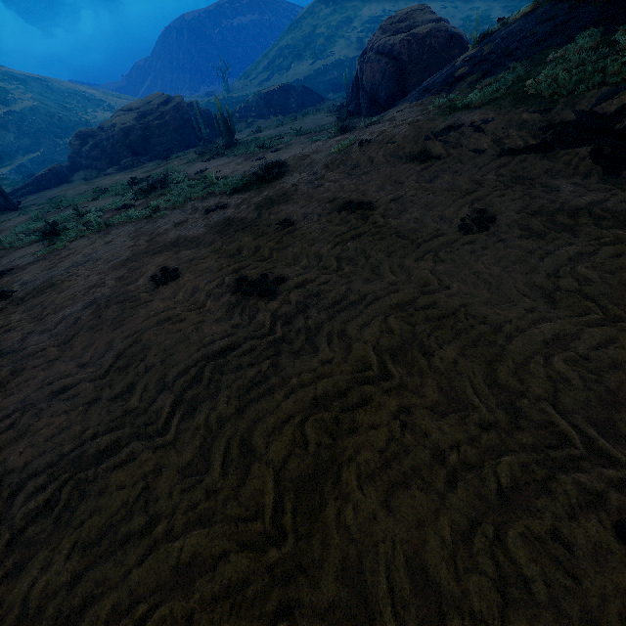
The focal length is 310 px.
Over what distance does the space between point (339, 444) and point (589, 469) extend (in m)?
1.49

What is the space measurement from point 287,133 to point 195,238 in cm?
1734

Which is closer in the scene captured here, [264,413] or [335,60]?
[264,413]

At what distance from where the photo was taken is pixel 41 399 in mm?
3514

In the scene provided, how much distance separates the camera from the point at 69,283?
6.45 m

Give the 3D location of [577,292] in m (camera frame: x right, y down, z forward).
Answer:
(2.50, -0.19, 2.96)

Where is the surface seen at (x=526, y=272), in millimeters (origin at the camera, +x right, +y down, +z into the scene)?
(2298, -436, 3365)

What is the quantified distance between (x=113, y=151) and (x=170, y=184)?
2068cm

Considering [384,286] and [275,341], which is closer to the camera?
[275,341]

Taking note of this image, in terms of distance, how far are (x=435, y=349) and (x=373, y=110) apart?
20.8m

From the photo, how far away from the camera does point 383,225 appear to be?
507 cm

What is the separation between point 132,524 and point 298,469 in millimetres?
1182

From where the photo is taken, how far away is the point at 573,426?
2.04 m

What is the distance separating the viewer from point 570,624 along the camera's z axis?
1382 millimetres

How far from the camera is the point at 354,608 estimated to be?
158 cm

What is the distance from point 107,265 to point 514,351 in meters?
7.63

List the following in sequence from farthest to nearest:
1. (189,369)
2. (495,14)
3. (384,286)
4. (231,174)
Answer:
1. (495,14)
2. (231,174)
3. (384,286)
4. (189,369)

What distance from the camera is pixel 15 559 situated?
7.04 feet

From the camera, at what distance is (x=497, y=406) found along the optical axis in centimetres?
226

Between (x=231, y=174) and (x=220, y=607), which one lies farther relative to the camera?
(x=231, y=174)

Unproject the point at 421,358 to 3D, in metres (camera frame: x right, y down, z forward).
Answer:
(0.95, 0.40, 2.74)

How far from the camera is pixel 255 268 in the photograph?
498 centimetres

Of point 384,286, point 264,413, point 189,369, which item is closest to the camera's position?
point 264,413
